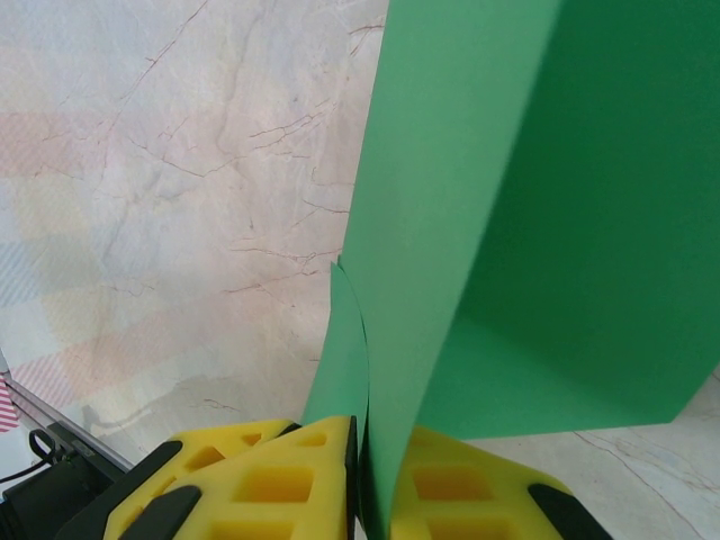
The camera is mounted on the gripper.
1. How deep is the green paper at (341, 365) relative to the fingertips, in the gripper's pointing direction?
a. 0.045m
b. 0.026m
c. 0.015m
a
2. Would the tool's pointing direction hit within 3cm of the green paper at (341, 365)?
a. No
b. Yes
b
